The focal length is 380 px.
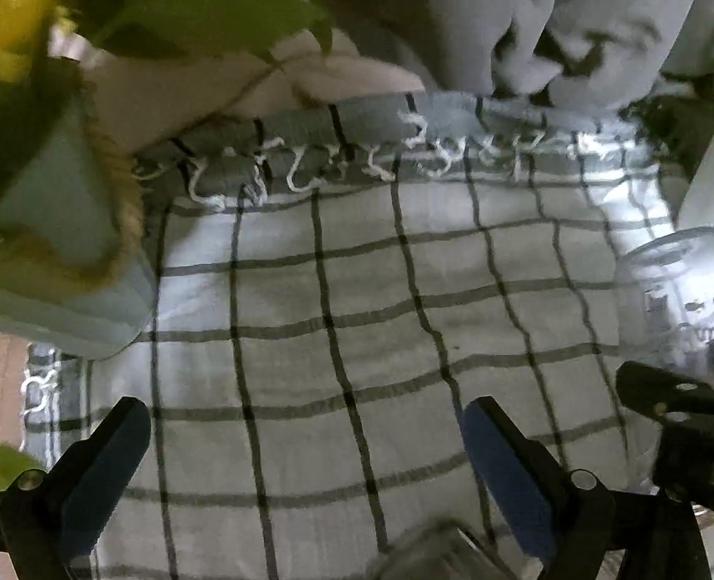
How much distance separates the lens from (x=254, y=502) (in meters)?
0.176

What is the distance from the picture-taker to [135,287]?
0.645ft

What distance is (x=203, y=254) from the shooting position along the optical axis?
9.60 inches

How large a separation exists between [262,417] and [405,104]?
233mm

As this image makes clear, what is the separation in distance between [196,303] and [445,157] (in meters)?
0.204

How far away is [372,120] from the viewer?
0.263m

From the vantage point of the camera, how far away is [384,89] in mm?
261

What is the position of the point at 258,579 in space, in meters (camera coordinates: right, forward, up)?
(-0.046, 0.155, -0.154)

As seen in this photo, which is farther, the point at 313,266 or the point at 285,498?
the point at 313,266

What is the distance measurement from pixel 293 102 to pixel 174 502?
0.279 metres

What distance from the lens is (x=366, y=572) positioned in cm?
15.9

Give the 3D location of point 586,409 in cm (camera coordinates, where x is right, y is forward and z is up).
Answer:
(13.7, 18.7, -6.8)

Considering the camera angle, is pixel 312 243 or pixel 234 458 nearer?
pixel 234 458

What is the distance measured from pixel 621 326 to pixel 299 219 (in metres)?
0.229

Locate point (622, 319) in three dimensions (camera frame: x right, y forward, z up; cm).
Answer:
(17.6, 20.7, -1.9)

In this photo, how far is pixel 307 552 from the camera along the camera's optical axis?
0.164 m

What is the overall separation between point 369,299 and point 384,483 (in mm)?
105

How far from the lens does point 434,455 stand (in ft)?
0.610

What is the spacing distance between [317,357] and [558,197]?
8.14 inches

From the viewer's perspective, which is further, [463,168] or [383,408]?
[463,168]

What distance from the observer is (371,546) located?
0.166 meters
